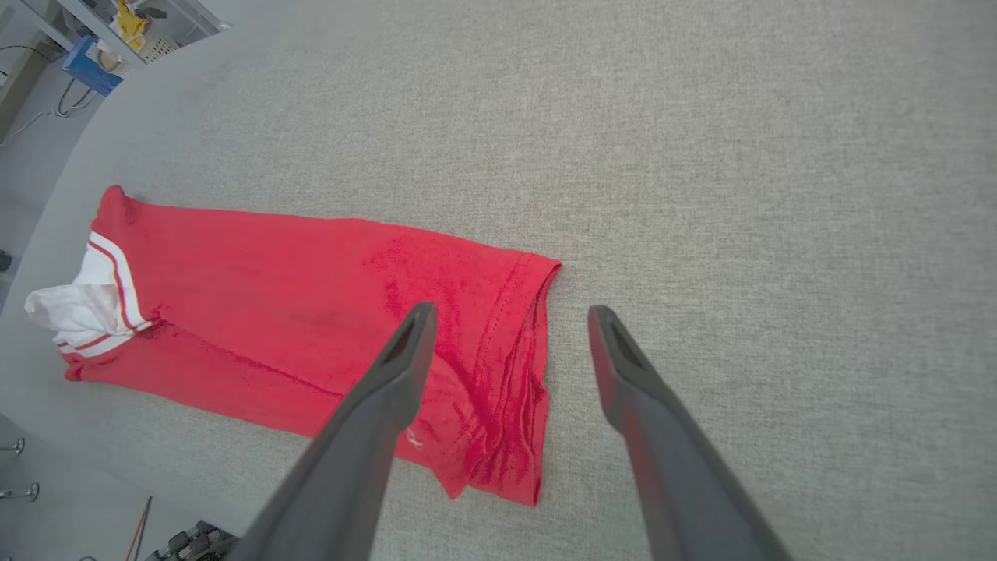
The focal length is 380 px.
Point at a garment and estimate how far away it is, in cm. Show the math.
Pixel: (230, 310)
Edge pixels: (276, 427), (320, 219)
Apparent size = sqrt((320 - 276)^2 + (427 - 219)^2) = 213 px
Physical size ≈ 13.5 cm
Depth = focal length * physical size / apparent size = 380 * 13.5 / 213 = 24.1 cm
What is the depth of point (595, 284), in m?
0.193
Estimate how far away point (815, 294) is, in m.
0.160
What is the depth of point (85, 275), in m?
0.320
